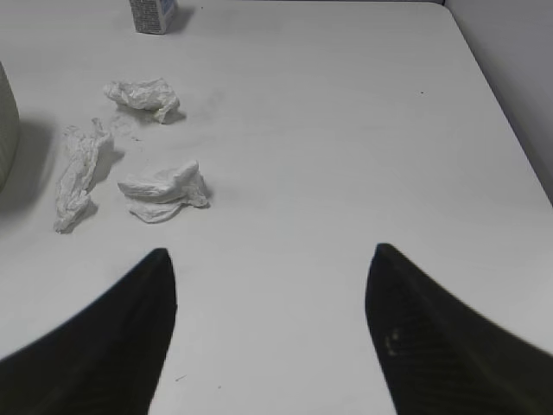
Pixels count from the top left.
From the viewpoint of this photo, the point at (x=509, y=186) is 41.0 centimetres away.
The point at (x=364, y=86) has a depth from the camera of 50.0 centimetres.
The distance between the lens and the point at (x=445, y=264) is 35.8 centimetres.
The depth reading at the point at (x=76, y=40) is 55.1 centimetres.
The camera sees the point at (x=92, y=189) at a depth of 40.3 centimetres.
